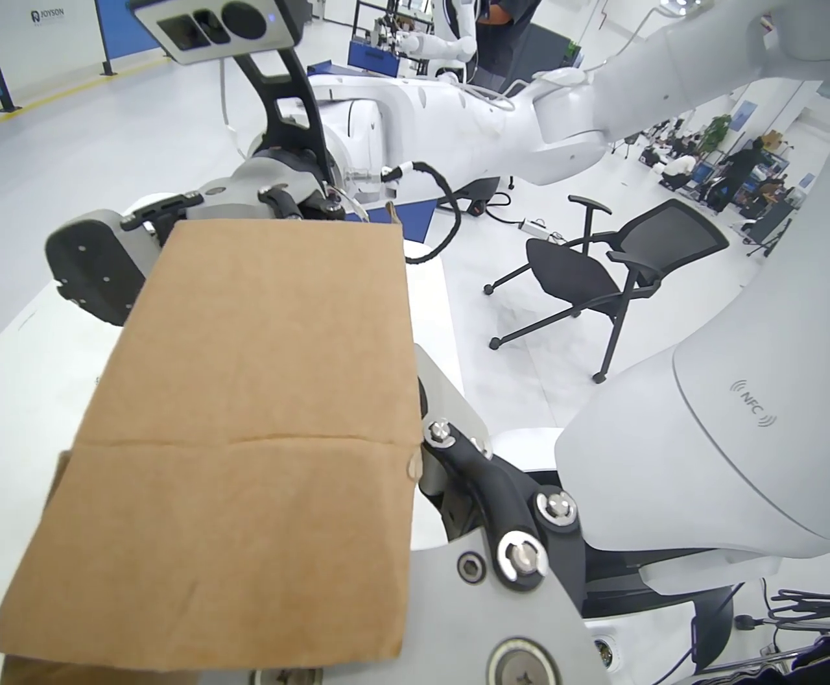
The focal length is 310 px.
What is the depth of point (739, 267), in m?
3.472
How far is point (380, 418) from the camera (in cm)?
7.0
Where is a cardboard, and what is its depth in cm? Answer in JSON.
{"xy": [229, 514], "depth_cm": 5.5}
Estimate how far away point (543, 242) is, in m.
1.534
